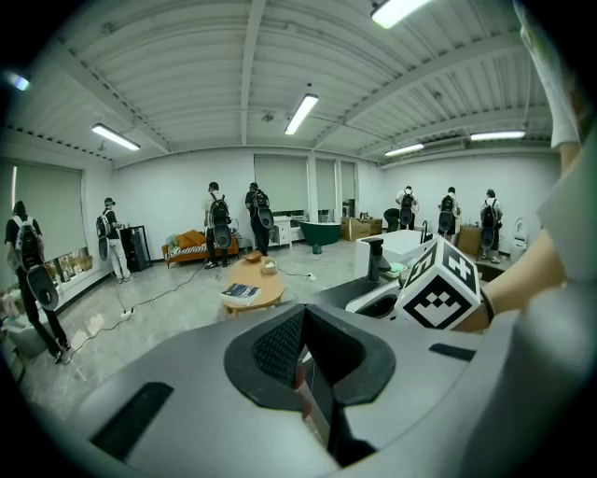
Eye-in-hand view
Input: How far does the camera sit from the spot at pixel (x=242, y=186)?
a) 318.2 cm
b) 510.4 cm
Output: a)
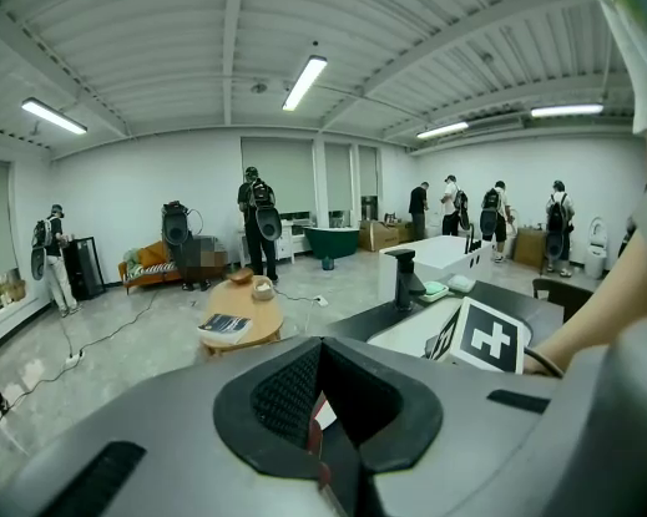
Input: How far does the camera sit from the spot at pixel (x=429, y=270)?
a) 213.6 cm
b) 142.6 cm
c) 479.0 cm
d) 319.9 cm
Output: b)
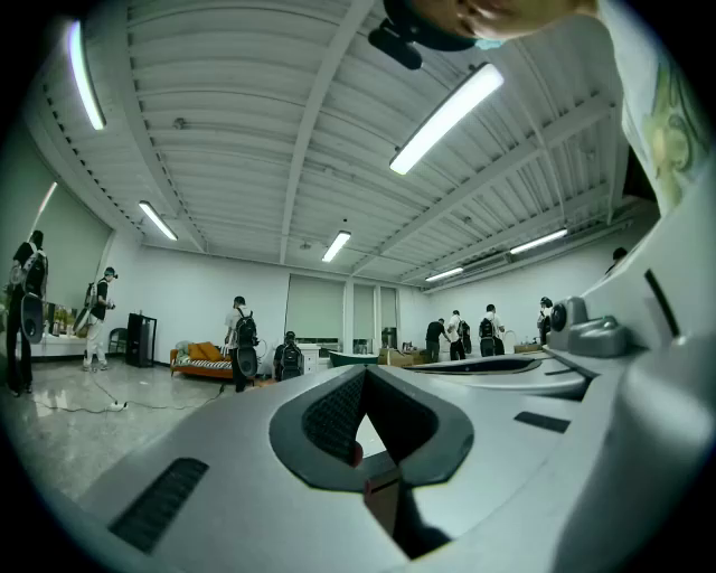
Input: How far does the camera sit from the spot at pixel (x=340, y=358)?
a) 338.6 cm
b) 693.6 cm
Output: a)
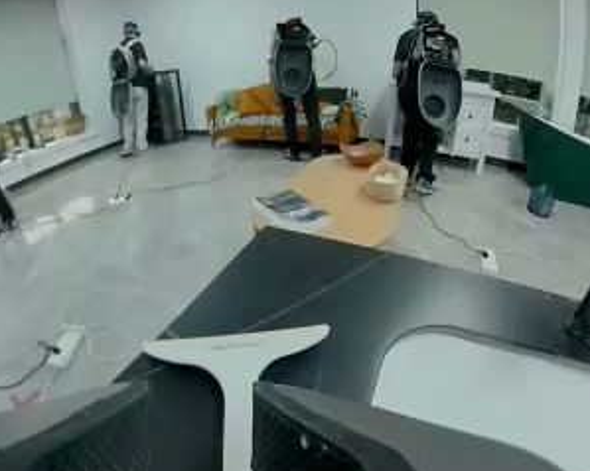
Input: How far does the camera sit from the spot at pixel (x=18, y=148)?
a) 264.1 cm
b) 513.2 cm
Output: a)
